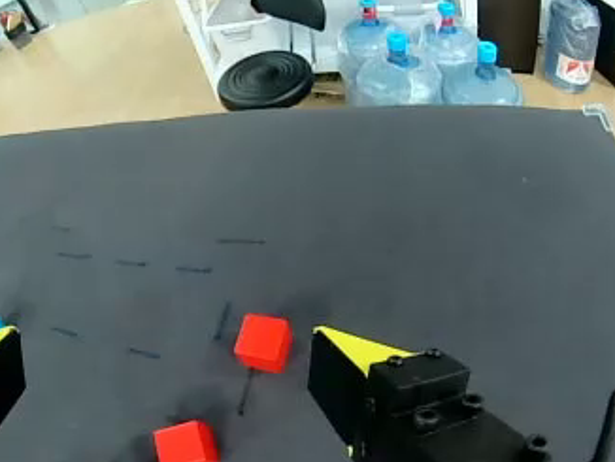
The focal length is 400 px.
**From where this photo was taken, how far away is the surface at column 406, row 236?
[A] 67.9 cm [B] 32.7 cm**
[B] 32.7 cm

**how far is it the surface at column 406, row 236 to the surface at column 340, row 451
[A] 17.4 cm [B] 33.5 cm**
[A] 17.4 cm

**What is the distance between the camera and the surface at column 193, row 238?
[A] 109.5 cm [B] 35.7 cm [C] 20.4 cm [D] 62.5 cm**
[B] 35.7 cm

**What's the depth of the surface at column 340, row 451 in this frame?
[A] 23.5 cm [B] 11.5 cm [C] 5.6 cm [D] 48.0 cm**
[A] 23.5 cm

